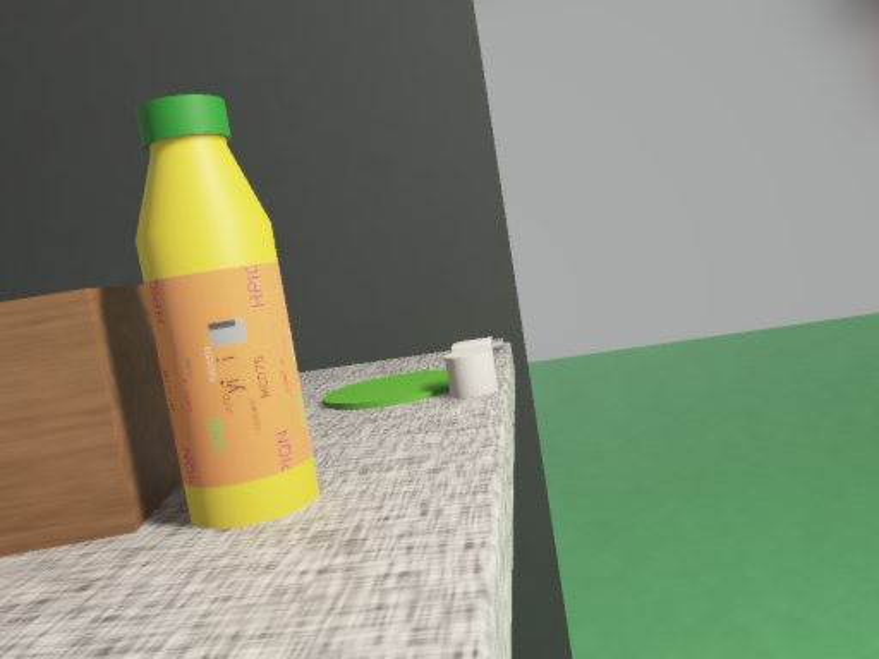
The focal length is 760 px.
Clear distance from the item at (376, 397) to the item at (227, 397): 13.6 cm
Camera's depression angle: 5 deg
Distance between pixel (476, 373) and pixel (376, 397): 6.7 cm
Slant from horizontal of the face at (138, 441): 90 deg
